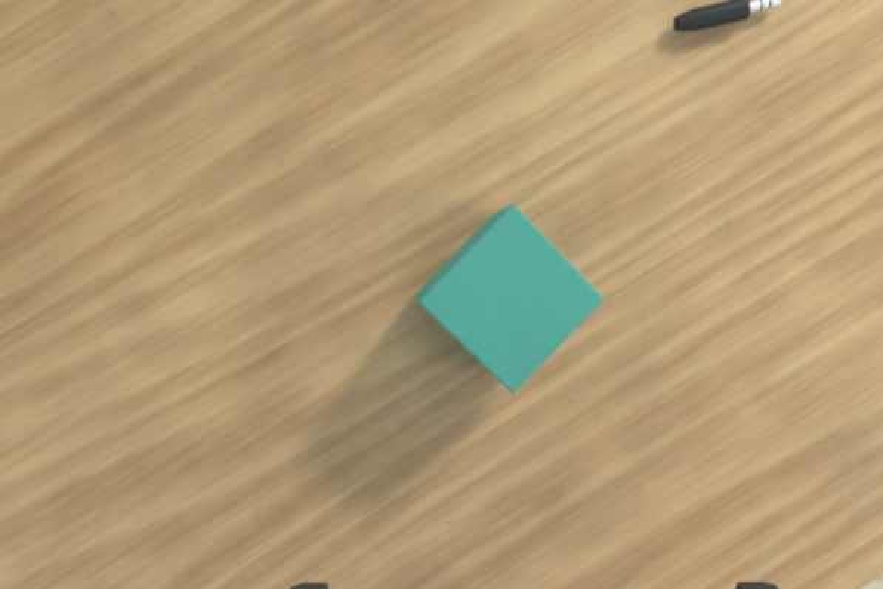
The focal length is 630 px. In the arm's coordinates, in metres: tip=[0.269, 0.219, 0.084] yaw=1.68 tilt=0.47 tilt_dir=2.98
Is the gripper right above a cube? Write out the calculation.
Cube: pixel (509, 296)
Spot straight below the gripper: (456, 415)
Gap right in the picture: about 0.012 m
Gap up in the picture: about 0.049 m
Picture right, in the arm's axes = (cos(yaw), sin(yaw)) = (cos(1.68), sin(1.68)) = (-0.109, 0.994)
Picture up, in the arm's axes = (-sin(yaw), cos(yaw)) = (-0.994, -0.109)
Move = gap right * picture right + gap up * picture up = 0.012 * (-0.109, 0.994) + 0.049 * (-0.994, -0.109) = (-0.050, 0.007) m
Goal = tip + move = (0.269, 0.219) + (-0.050, 0.007) = (0.219, 0.226) m
Distance to move = sqrt((-0.050)^2 + 0.007^2) = 0.050 m
Lined up (within 0.02 m)? 0.050 >= 0.02, so no
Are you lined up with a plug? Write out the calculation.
Plug: pixel (721, 14)
Spot straight below the gripper: (456, 415)
Gap right in the picture: about 0.099 m
Gap up in the picture: about 0.150 m
Picture right, in the arm's axes = (cos(yaw), sin(yaw)) = (cos(1.68), sin(1.68)) = (-0.109, 0.994)
Picture up, in the arm's axes = (-sin(yaw), cos(yaw)) = (-0.994, -0.109)
Move = gap right * picture right + gap up * picture up = 0.099 * (-0.109, 0.994) + 0.150 * (-0.994, -0.109) = (-0.160, 0.082) m
Goal = tip + move = (0.269, 0.219) + (-0.160, 0.082) = (0.109, 0.301) m
Distance to move = sqrt((-0.160)^2 + 0.082^2) = 0.180 m
Lined up (within 0.02 m)? 0.180 >= 0.02, so no
